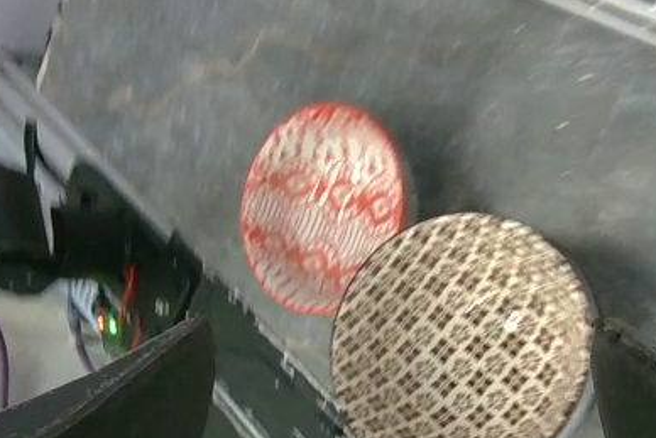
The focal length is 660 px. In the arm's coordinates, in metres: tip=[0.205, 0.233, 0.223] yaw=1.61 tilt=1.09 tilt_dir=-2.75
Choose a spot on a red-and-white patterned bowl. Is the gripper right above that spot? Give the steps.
Red-and-white patterned bowl: at (325, 188)
Going straight down, the gripper lands at: (639, 332)
Error right in the image ~ -0.187 m
Error up in the image ~ 0.090 m
Image right, in the arm's axes = (cos(yaw), sin(yaw)) = (cos(1.61), sin(1.61)) = (-0.039, 0.999)
Image up, in the arm's axes = (-sin(yaw), cos(yaw)) = (-0.999, -0.039)
Move = error right * image right + error up * image up = -0.187 * (-0.039, 0.999) + 0.090 * (-0.999, -0.039) = (-0.083, -0.190) m
Target = tip + move = (0.205, 0.233) + (-0.083, -0.190) = (0.122, 0.043) m
Distance to move = sqrt((-0.083)**2 + (-0.190)**2) = 0.207 m
Lined up (within 0.02 m)? 0.207 >= 0.02, so no
